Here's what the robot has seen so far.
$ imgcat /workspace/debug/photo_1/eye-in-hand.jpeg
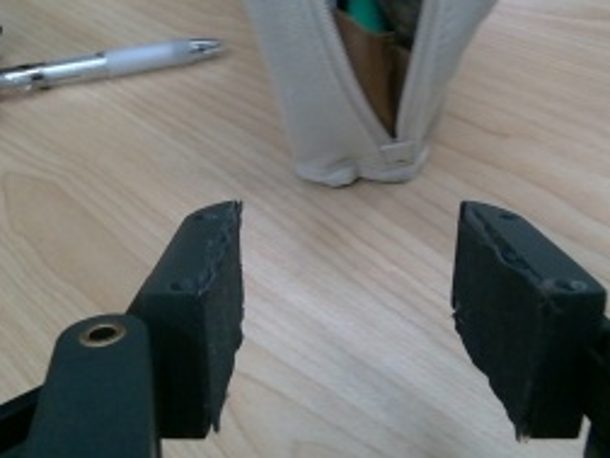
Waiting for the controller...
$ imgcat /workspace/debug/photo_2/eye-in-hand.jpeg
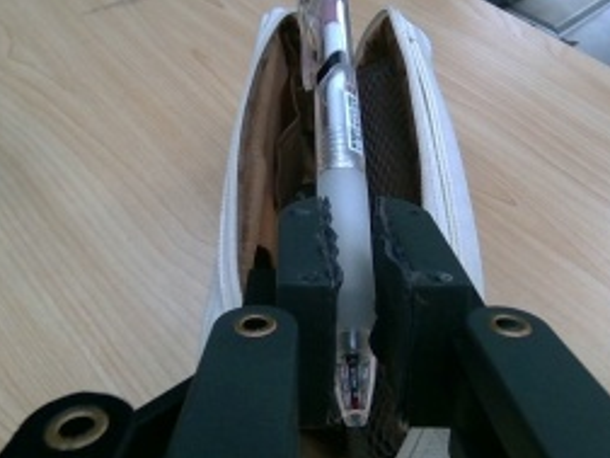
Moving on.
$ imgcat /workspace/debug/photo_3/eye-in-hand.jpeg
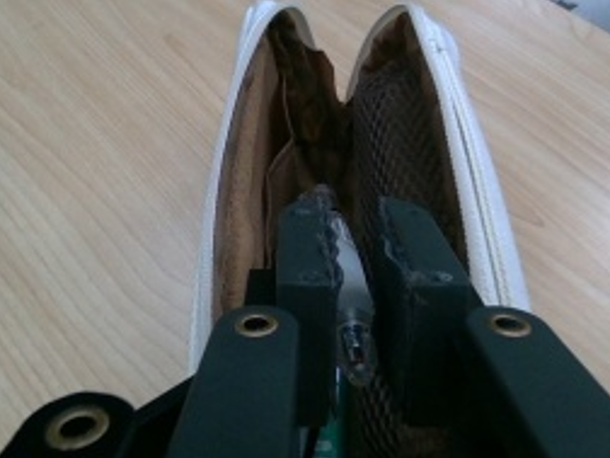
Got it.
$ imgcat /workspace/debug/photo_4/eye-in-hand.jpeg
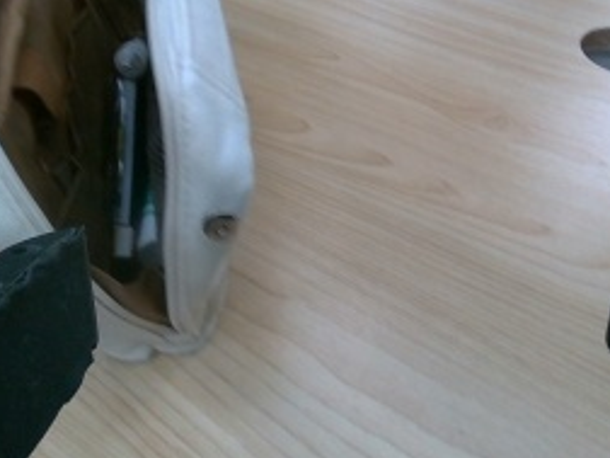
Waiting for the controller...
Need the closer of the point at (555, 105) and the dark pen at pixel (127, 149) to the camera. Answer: The dark pen at pixel (127, 149).
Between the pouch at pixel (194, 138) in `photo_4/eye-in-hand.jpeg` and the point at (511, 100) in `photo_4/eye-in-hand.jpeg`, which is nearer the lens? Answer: The pouch at pixel (194, 138) in `photo_4/eye-in-hand.jpeg`.
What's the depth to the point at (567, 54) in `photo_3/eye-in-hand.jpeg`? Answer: Approximately 34.9 cm.
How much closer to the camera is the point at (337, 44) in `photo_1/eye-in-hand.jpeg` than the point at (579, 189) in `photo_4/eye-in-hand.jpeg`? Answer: 12.4 cm.
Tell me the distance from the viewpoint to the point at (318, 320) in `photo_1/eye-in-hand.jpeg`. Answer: Approximately 15.5 cm.
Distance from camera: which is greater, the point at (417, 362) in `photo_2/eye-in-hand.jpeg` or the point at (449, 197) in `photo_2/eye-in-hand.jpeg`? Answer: The point at (449, 197) in `photo_2/eye-in-hand.jpeg`.
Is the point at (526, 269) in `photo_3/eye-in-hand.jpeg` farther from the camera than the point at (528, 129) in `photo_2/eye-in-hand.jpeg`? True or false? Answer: False.
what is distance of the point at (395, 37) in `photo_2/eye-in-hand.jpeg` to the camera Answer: Approximately 20.7 cm.
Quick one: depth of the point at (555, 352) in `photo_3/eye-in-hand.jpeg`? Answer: Approximately 6.6 cm.
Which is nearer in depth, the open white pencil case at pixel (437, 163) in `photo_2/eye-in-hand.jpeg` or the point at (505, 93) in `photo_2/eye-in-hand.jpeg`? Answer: The open white pencil case at pixel (437, 163) in `photo_2/eye-in-hand.jpeg`.
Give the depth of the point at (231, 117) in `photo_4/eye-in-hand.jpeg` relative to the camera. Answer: Approximately 15.6 cm.
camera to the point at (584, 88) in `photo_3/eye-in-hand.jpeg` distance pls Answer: Approximately 33.0 cm.
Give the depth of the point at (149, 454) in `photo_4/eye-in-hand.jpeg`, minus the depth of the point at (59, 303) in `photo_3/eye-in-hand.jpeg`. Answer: -3.0 cm.
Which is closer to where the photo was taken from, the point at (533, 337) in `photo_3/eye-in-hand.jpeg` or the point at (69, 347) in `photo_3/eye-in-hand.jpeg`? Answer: The point at (533, 337) in `photo_3/eye-in-hand.jpeg`.
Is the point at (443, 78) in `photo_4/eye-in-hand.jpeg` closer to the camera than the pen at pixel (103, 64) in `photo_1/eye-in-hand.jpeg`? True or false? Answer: False.
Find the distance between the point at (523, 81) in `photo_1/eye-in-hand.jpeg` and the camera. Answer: Approximately 20.8 cm.
